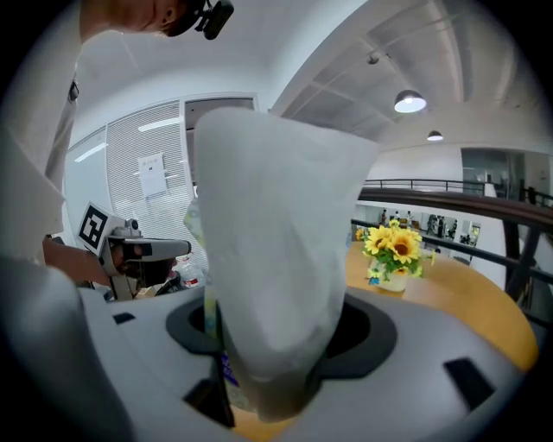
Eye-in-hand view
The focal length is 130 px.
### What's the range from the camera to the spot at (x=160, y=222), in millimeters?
It's 1102 millimeters away.

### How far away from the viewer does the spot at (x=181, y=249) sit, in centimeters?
Depth: 18.2 centimeters.

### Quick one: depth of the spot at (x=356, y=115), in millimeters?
Looks like 2986 millimeters.

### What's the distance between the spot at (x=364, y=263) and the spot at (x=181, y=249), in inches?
Just about 21.2 inches.

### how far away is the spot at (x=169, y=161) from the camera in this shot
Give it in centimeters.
Roughly 105.2 centimeters.

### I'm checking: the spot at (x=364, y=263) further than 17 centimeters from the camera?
Yes.

